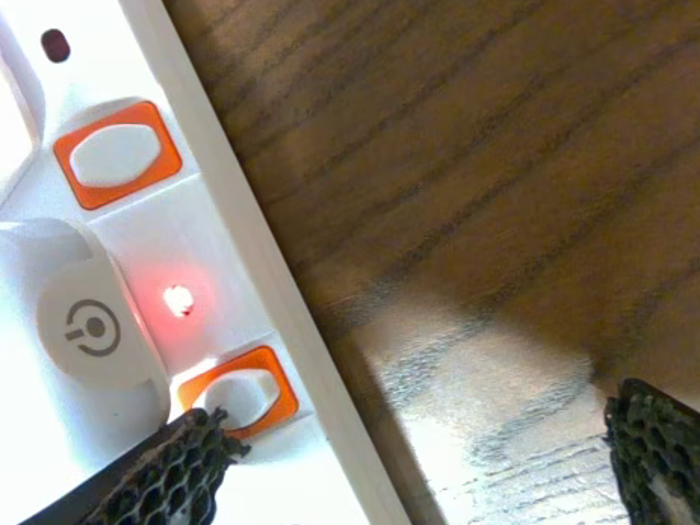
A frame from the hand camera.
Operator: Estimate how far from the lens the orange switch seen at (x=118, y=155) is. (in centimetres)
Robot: about 9.7 cm
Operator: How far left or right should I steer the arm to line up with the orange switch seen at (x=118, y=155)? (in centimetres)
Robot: left by 5.5 cm
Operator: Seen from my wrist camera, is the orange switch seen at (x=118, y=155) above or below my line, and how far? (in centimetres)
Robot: up by 4.9 cm
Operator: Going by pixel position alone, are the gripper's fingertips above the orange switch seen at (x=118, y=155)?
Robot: no
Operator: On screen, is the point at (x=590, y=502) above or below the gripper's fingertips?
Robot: below
